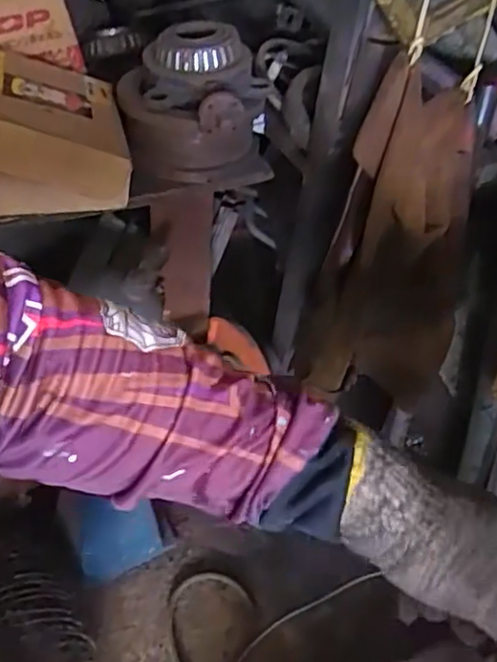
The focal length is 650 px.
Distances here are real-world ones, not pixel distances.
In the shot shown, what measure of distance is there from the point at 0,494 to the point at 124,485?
39.73 inches

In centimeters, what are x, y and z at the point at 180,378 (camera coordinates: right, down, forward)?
(-3.5, 2.4, 32.7)

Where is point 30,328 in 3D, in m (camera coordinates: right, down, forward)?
(-0.102, -0.001, 0.296)

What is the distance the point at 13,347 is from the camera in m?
0.294

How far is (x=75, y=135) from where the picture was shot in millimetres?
826

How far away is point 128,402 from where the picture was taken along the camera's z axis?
0.313 meters

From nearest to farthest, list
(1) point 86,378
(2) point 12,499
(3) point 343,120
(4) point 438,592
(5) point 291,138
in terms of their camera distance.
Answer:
1. (1) point 86,378
2. (4) point 438,592
3. (3) point 343,120
4. (5) point 291,138
5. (2) point 12,499

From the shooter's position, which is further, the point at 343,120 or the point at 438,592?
the point at 343,120

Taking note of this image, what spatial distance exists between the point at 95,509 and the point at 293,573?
1.420ft

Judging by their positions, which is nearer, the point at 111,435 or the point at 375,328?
the point at 111,435

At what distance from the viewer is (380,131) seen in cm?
76.8

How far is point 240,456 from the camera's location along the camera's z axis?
1.100 ft

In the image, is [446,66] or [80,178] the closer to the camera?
[80,178]

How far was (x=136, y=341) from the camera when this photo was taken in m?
0.324

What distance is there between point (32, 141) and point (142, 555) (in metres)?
0.878

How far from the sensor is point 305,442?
336 millimetres

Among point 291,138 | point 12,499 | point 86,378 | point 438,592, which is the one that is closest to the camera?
point 86,378

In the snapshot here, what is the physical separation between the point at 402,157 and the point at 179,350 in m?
0.522

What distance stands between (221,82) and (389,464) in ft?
2.263

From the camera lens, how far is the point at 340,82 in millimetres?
859

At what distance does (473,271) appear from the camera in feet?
4.375

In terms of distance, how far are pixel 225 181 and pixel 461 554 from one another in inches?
29.16

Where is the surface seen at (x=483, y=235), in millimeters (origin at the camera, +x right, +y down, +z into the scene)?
(458, -188, 1297)
